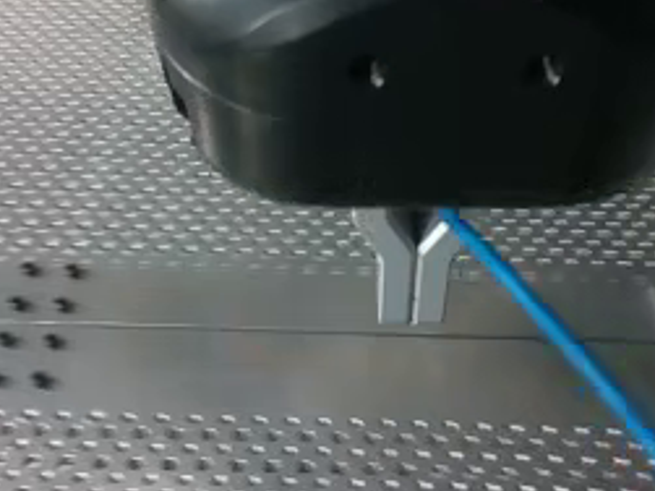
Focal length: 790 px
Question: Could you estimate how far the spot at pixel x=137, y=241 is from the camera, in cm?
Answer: approximately 58.8 centimeters

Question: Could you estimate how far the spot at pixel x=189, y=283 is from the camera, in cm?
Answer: approximately 56.2 centimeters

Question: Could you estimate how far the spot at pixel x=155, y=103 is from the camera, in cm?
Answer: approximately 69.7 centimeters

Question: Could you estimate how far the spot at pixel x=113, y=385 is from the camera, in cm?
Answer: approximately 50.6 centimeters

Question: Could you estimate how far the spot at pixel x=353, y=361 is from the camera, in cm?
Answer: approximately 51.9 centimeters

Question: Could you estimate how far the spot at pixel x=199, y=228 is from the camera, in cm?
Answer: approximately 59.9 centimeters

